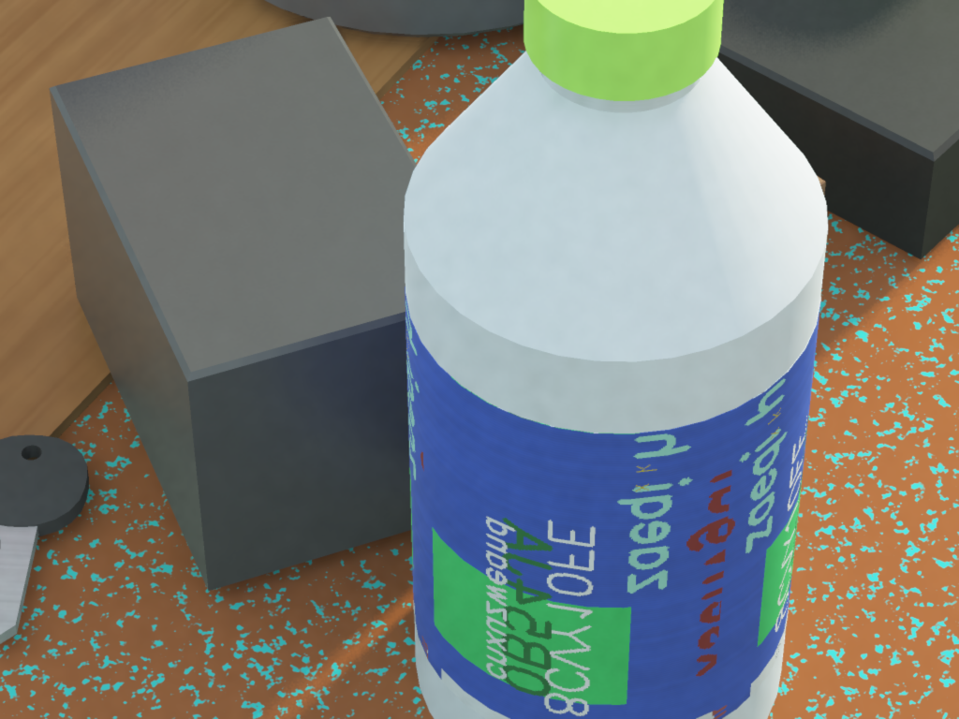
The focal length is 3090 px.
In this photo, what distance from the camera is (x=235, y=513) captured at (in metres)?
0.570

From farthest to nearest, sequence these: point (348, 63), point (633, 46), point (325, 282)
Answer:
1. point (348, 63)
2. point (325, 282)
3. point (633, 46)

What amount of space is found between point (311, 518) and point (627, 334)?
0.125m

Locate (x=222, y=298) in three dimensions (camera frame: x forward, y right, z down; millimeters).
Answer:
(555, -46, -11)

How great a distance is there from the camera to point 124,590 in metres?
0.588

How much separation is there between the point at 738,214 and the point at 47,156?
238 mm

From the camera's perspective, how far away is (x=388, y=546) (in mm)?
595

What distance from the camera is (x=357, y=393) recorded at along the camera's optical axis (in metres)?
0.561

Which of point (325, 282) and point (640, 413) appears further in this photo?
point (325, 282)

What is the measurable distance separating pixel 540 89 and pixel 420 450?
0.077 m

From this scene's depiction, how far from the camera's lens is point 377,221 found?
22.43 inches

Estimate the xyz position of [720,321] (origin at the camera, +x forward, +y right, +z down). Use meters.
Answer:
(0.475, 0.037, -0.006)

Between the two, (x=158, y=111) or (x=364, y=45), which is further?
(x=364, y=45)

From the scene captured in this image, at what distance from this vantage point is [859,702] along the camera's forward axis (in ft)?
1.864

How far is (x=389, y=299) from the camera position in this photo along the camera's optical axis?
21.86 inches

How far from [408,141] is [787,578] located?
0.574ft

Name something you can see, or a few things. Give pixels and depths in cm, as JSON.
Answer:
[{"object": "block", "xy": [249, 288], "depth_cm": 55.7}]

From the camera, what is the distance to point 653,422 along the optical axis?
0.483 meters
